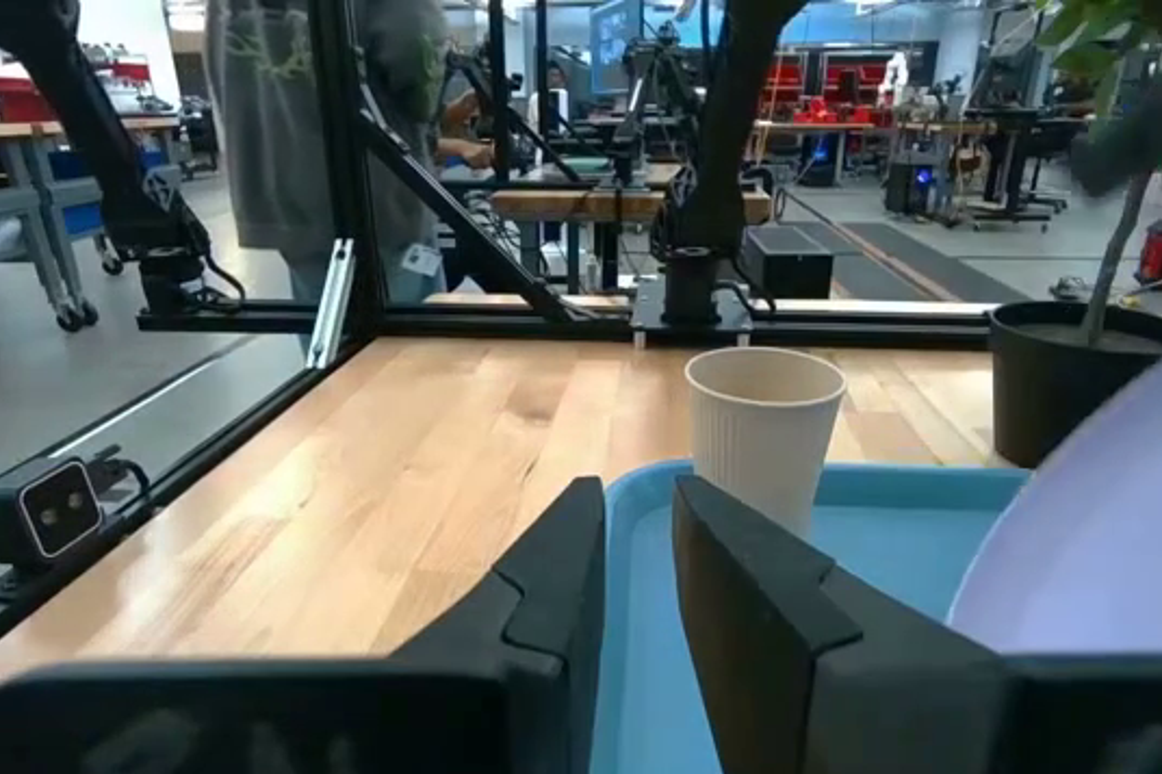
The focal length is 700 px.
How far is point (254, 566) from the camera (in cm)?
39.4
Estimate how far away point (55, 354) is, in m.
3.053
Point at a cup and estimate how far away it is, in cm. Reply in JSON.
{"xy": [755, 378], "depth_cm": 39.5}
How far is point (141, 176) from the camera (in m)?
0.697
